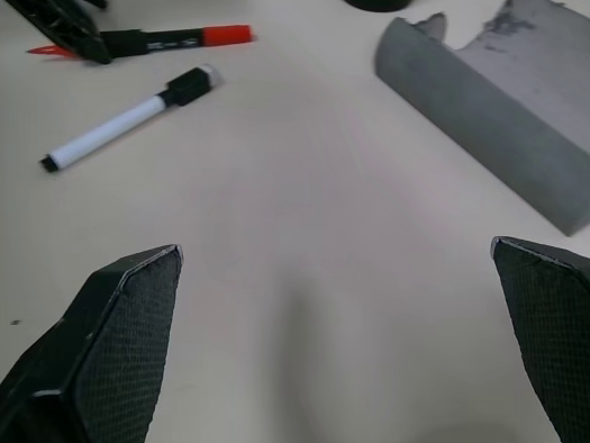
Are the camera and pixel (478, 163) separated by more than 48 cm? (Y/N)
N
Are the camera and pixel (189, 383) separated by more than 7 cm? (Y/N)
Y
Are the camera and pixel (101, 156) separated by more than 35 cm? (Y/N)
N
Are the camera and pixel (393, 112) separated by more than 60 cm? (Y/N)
N
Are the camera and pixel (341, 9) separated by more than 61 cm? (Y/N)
N
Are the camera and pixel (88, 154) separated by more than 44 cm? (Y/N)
N
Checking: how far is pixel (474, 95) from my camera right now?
In camera coordinates, pixel (474, 95) has a depth of 22 cm.
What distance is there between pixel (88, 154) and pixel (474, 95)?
The distance of pixel (88, 154) from pixel (474, 95) is about 20 cm.
